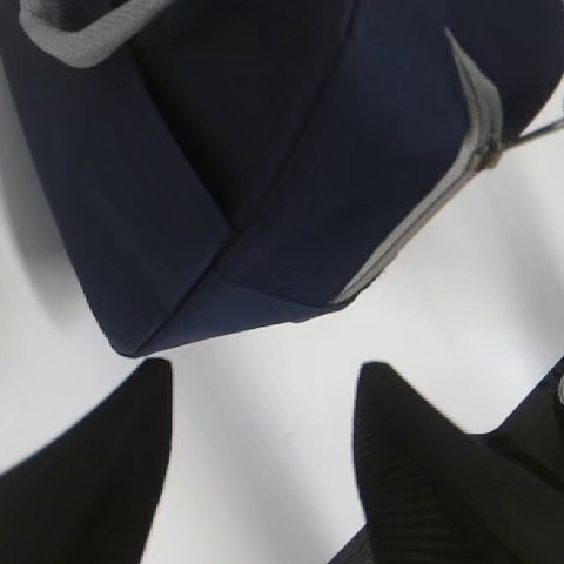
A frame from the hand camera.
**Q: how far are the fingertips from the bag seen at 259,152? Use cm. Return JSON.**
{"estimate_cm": 8.3}

